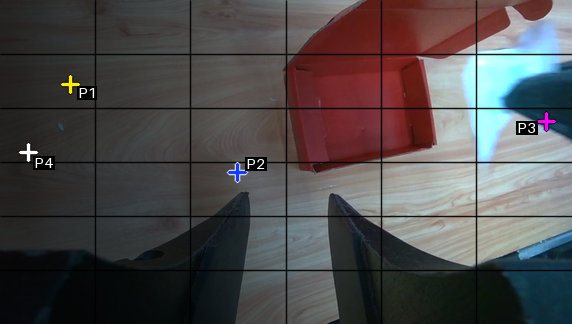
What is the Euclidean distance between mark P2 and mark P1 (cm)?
12.7

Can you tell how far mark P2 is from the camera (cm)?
23.0

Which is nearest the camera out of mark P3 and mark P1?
mark P3

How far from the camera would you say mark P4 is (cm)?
18.5

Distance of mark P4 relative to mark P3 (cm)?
28.7

